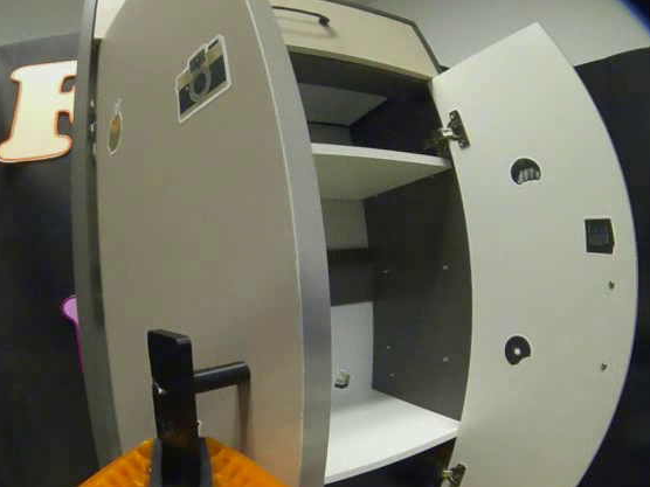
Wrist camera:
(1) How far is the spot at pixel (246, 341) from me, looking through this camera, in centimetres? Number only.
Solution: 13.8
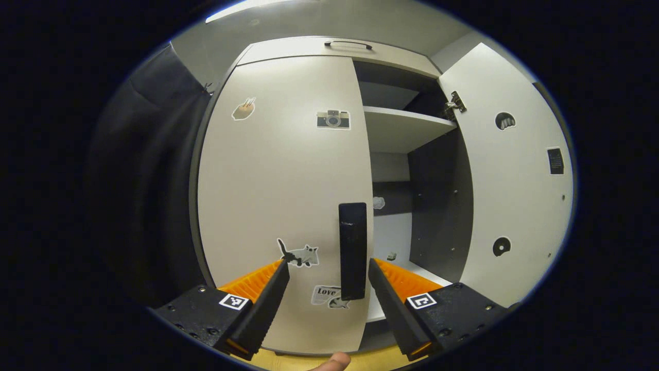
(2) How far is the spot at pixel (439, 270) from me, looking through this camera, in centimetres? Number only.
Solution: 32.2
